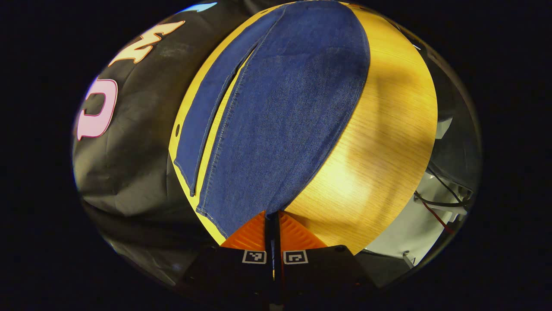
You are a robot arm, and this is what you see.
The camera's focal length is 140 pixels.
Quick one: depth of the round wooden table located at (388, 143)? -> Estimated at 8.8 cm.
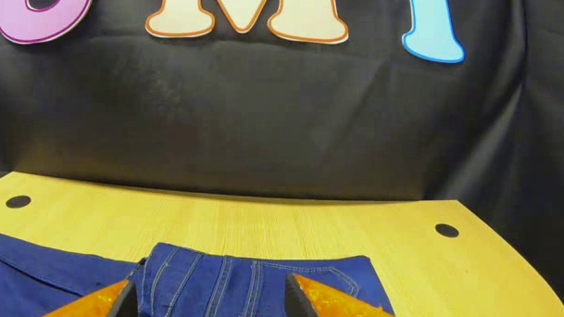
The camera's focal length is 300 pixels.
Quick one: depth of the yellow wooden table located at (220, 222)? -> Estimated at 51.7 cm.
